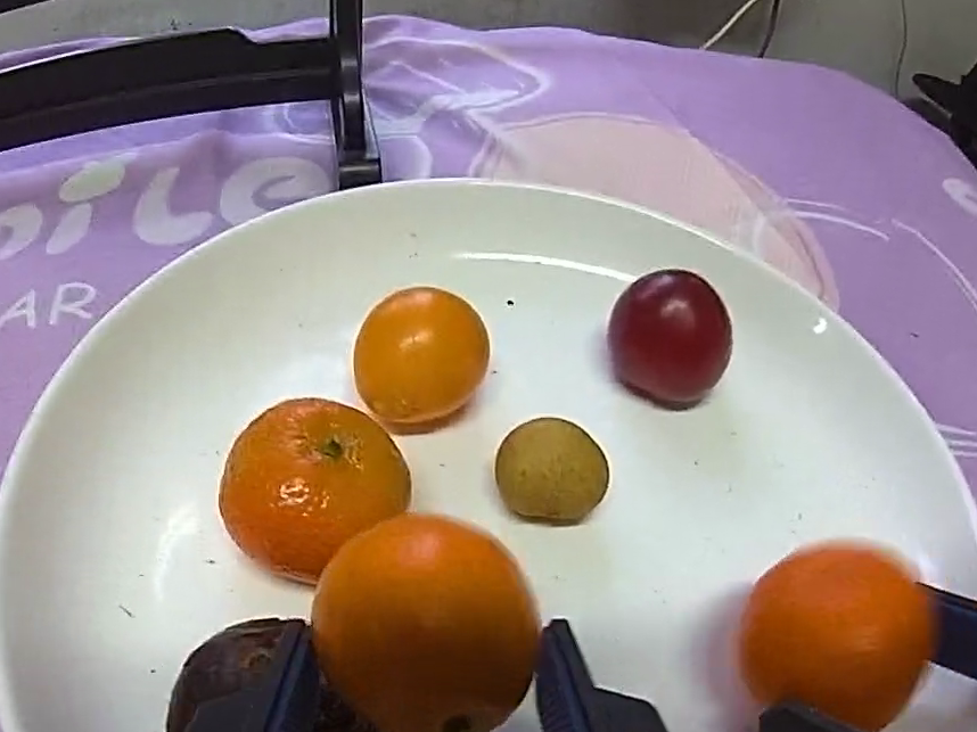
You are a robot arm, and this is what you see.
- If the arms must not cross, with one working from the image's left and the other from its right, which object goes to the left arm, the dark brown fruit located at (x=219, y=671) or the tan longan?
A) the dark brown fruit
B) the tan longan
- A)
- In the image, which direction should the red plum be nudged to increase its distance from the small orange fruit located at (x=420, y=355), right or left?
A) left
B) right
- B)
- Which would be the incorrect pick if the instruction was 'take the one on the left in this view', the small orange fruit located at (x=420, y=355) or the red plum?
A) the red plum
B) the small orange fruit
- A)
- Using screen coordinates where y increases downward, is the dy needed to move a cursor from the stemmed mandarin located at (x=314, y=486) to the red plum negative or positive?
A) negative
B) positive
- A)
- To tow the dark brown fruit located at (x=219, y=671) over to the tan longan, which way should the robot drag it, right or left?
A) left
B) right
- B)
- Suppose a cable pulls the red plum and the dark brown fruit located at (x=219, y=671) toward the lens at the same speed. Does the red plum arrive first?
A) no
B) yes
- A)
